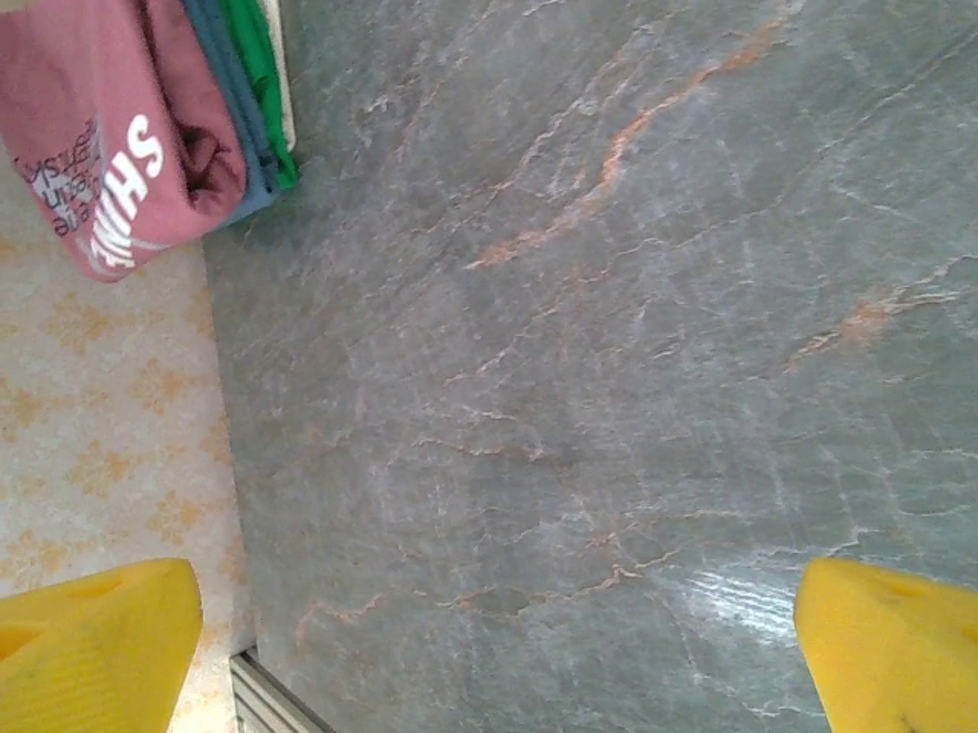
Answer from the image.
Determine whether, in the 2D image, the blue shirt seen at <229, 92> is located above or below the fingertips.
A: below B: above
B
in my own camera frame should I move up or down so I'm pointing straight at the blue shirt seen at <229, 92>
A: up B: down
A
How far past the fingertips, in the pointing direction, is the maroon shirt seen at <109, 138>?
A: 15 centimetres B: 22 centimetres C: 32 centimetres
C
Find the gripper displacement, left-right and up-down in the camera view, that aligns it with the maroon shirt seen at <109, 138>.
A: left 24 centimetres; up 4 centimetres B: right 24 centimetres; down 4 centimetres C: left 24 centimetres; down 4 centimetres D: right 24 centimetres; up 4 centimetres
A
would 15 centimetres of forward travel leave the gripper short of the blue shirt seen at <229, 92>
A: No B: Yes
B
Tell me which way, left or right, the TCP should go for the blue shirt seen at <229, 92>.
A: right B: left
B
